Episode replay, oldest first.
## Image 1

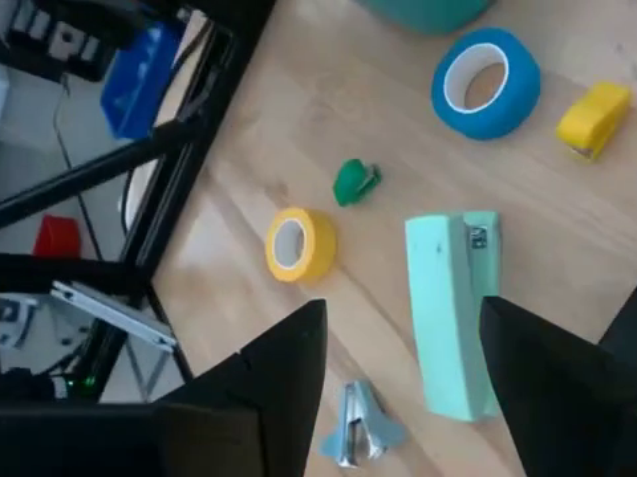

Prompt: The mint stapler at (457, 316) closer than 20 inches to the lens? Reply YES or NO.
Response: YES

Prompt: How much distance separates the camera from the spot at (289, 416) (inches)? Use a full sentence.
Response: In camera coordinates, the spot at (289, 416) has a depth of 2.8 inches.

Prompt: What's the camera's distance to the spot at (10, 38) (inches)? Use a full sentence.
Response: The range from the camera to the spot at (10, 38) is 10.8 inches.

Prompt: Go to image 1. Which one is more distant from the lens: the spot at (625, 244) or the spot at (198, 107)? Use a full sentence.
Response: Looking at the spot at (625, 244) and the spot at (198, 107), the one further back is the spot at (198, 107).

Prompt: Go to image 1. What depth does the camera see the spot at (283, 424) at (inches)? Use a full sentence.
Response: Seen from the camera, the spot at (283, 424) lies at a depth of 2.7 inches.

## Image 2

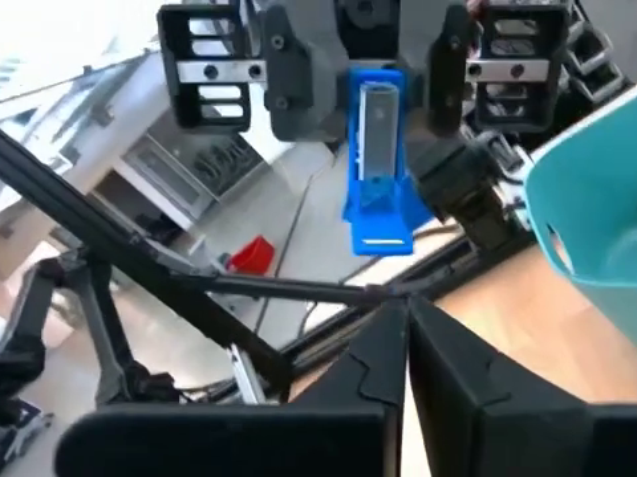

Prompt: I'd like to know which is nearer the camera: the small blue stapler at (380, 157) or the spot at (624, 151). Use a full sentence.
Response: Looking at the small blue stapler at (380, 157) and the spot at (624, 151), the camera sits closer to the small blue stapler at (380, 157).

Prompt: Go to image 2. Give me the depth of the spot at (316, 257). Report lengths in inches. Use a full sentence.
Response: The spot at (316, 257) appears at a camera distance of 122.2 inches.

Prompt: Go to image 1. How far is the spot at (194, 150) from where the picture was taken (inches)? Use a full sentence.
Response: From the lens, the spot at (194, 150) is about 20.3 inches away.

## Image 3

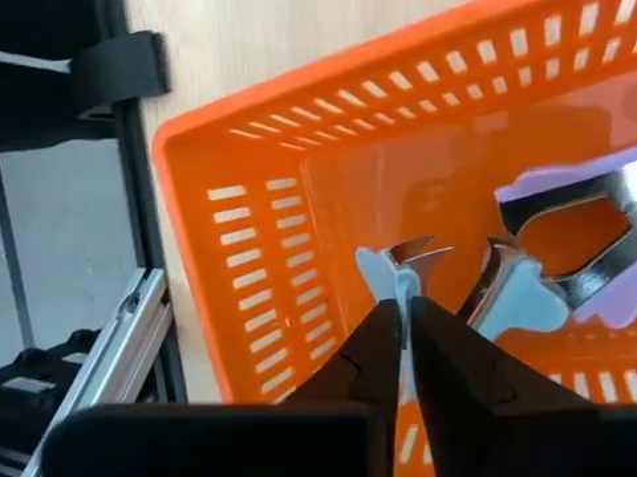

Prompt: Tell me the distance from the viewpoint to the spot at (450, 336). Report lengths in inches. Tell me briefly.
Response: The scene depth at the spot at (450, 336) is 3.1 inches.

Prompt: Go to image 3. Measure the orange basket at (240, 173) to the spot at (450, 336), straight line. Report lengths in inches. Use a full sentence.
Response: The vector from the orange basket at (240, 173) to the spot at (450, 336) has a length of 3.5 inches.

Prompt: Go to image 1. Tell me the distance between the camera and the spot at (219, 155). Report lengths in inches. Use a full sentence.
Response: As far as I can tell, the spot at (219, 155) is 19.9 inches from the camera.

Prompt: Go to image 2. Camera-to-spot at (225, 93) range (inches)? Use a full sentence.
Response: The range from the camera to the spot at (225, 93) is 8.5 inches.

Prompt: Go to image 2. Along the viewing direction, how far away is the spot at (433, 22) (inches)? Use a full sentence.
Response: The camera is separated from the spot at (433, 22) by 6.5 inches.

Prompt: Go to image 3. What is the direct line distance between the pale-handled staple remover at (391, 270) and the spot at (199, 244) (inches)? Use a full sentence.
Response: Measured point to point, the pale-handled staple remover at (391, 270) and the spot at (199, 244) are 2.2 inches apart.

